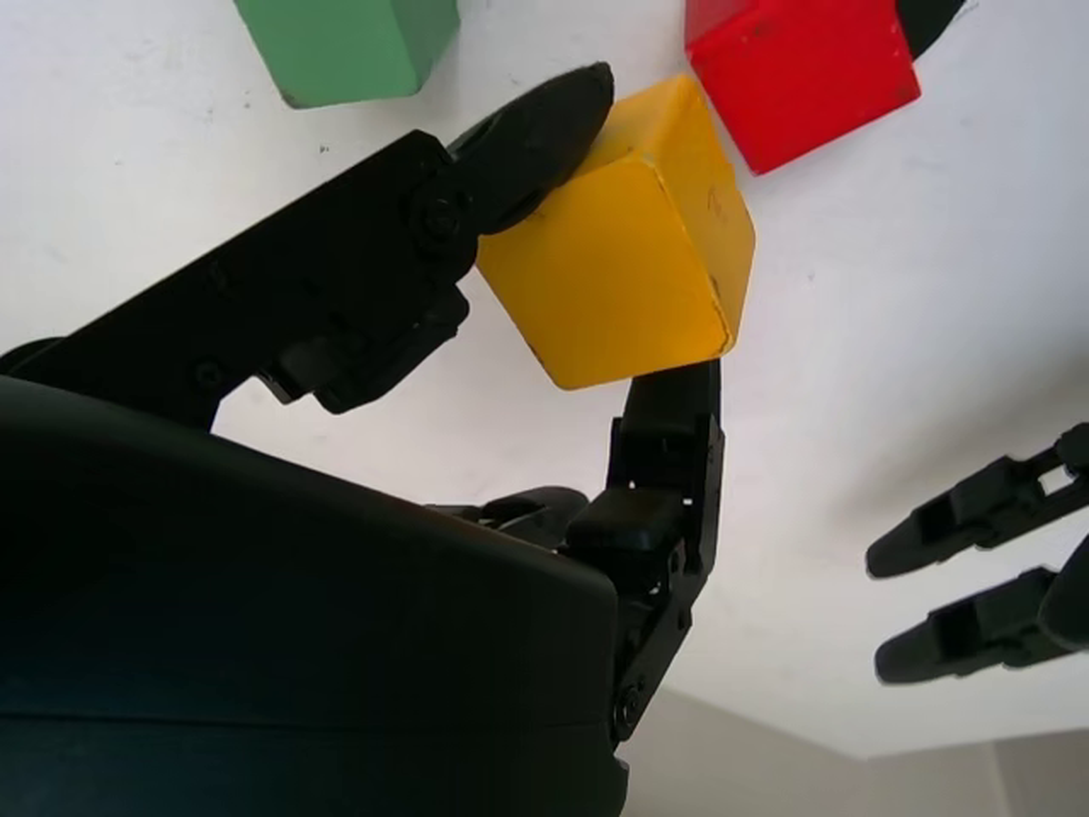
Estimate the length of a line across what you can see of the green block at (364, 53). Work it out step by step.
True span ≈ 5.3 cm
Edges: (261, 53), (441, 53)
Apparent span = 441 - 261 = 180 px
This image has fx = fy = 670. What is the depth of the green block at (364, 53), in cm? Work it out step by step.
Depth = focal length * true span / apparent span = 670 * 5.3 / 180 = 19.7 cm
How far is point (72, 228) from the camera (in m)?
0.333
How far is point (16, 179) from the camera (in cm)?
31.4
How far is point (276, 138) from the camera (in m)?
0.279
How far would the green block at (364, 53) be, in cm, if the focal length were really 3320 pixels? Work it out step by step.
Depth = focal length * true span / apparent span = 3320 * 5.3 / 180 = 97.8 cm
